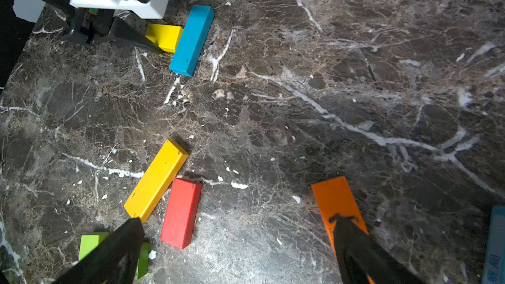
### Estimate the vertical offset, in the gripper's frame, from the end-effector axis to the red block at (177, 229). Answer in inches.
Down 3.8 in

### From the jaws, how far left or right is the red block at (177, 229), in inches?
Left 2.4 in

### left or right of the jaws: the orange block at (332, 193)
Right

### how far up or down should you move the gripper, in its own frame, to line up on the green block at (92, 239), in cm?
Down 13.6 cm

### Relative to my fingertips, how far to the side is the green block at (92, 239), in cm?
Left 17.2 cm

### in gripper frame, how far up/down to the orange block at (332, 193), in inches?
Down 1.5 in

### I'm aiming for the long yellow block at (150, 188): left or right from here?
Left

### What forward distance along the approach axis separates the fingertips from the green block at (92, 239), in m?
0.080 m

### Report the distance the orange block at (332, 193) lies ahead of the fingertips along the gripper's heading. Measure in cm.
5.7 cm

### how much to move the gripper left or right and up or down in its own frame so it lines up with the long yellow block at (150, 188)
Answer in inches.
Left 3.8 in, down 3.0 in

